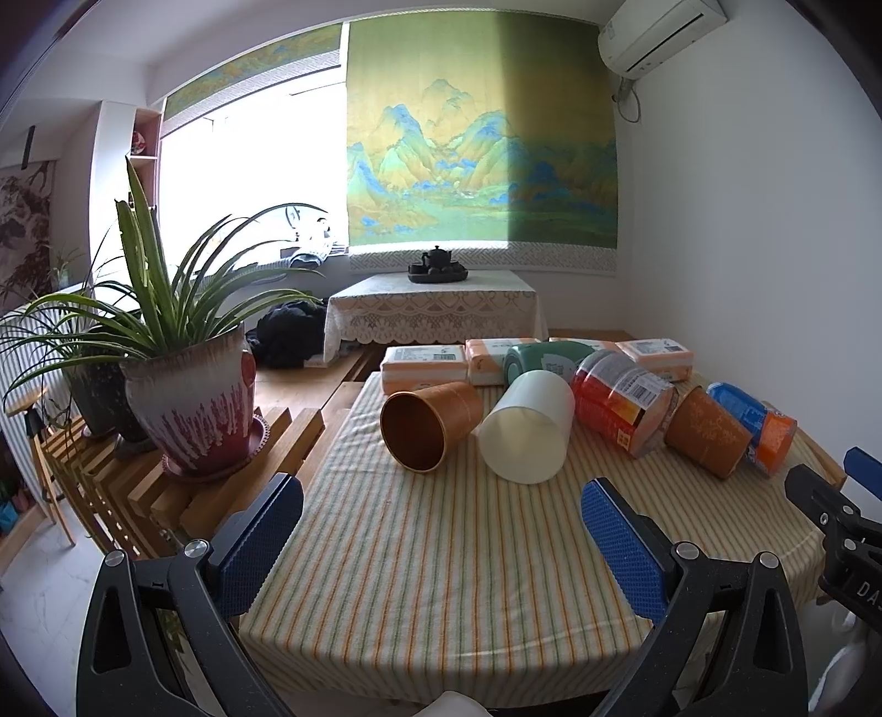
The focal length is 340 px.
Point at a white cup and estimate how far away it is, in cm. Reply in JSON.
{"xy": [525, 434], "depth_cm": 26.1}
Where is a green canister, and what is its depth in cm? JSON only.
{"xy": [558, 357], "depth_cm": 36.6}
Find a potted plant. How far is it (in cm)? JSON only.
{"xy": [185, 359], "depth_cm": 23.7}
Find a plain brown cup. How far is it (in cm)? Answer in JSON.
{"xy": [703, 429], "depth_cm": 25.2}
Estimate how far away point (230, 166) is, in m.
1.641
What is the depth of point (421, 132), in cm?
142.9
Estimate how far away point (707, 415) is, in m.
0.253
